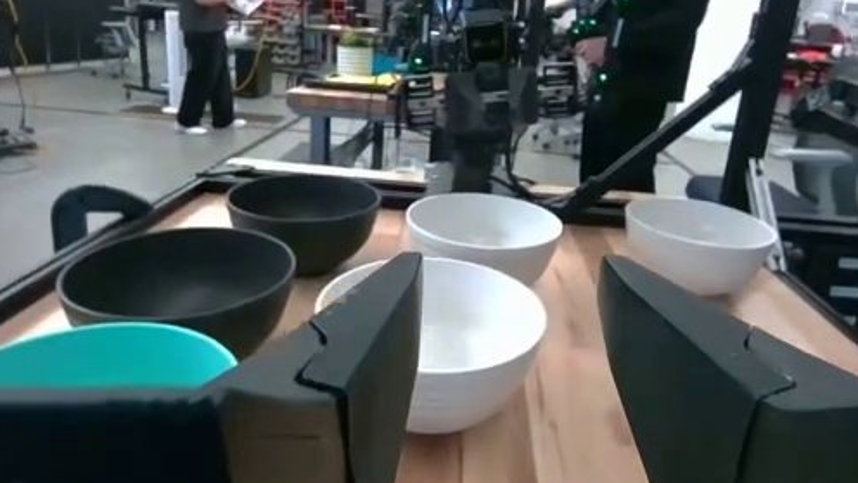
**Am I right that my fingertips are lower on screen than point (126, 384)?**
no

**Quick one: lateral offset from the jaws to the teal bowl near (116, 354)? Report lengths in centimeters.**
21.1 left

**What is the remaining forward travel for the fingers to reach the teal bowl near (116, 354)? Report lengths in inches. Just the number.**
6.6

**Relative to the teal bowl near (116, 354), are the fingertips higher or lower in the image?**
higher

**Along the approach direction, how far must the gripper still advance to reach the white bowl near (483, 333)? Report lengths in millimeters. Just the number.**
268

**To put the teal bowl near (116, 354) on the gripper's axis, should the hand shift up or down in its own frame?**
down

